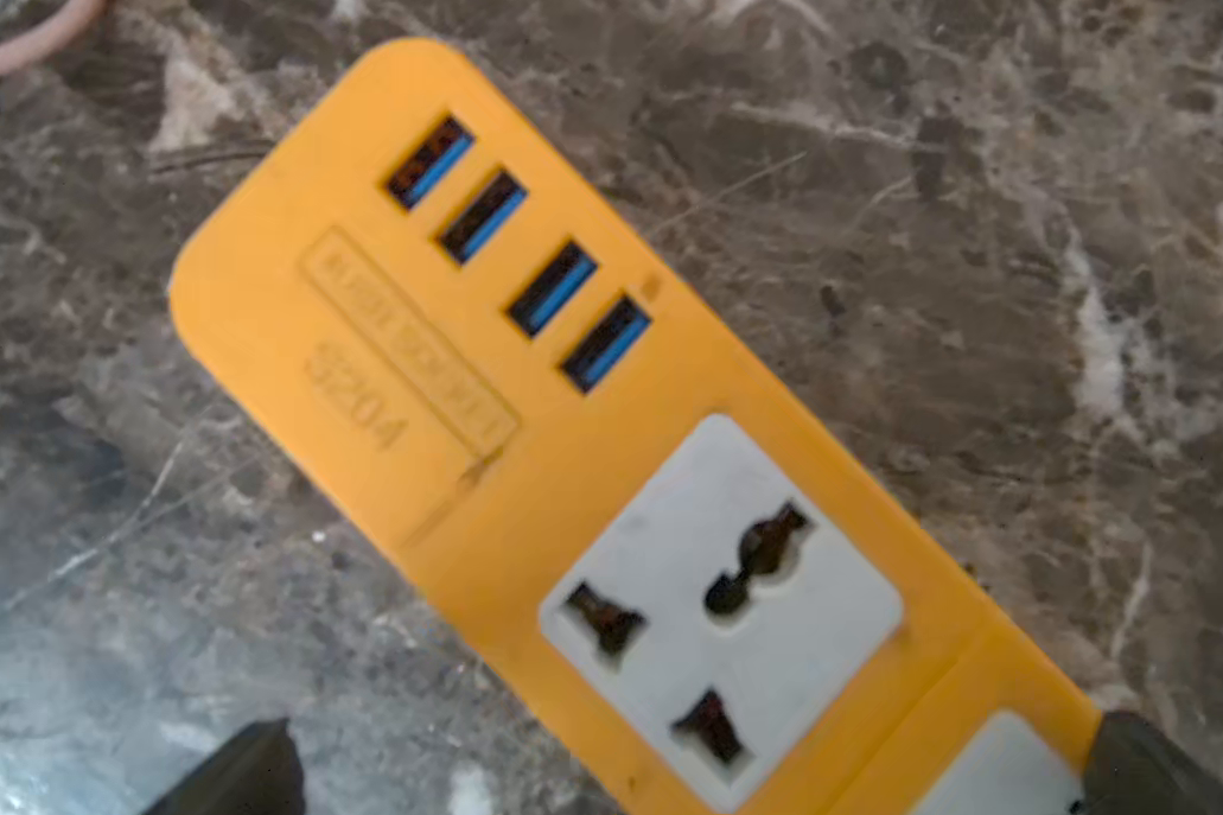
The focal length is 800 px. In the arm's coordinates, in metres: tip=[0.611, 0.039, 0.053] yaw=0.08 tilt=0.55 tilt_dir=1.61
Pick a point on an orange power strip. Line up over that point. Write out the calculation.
Orange power strip: at (542, 402)
Spot straight below the gripper: (682, 731)
Offset right in the picture ~ -0.018 m
Offset up in the picture ~ 0.040 m
Picture right, in the arm's axes = (cos(yaw), sin(yaw)) = (cos(0.08), sin(0.08)) = (0.997, 0.080)
Picture up, in the arm's axes = (-sin(yaw), cos(yaw)) = (-0.080, 0.997)
Move = offset right * picture right + offset up * picture up = -0.018 * (0.997, 0.080) + 0.040 * (-0.080, 0.997) = (-0.021, 0.038) m
Goal = tip + move = (0.611, 0.039) + (-0.021, 0.038) = (0.590, 0.077) m
Length of the move = sqrt((-0.021)**2 + 0.038**2) = 0.043 m
Lined up before moving (within 0.02 m)? 0.043 >= 0.02, so no
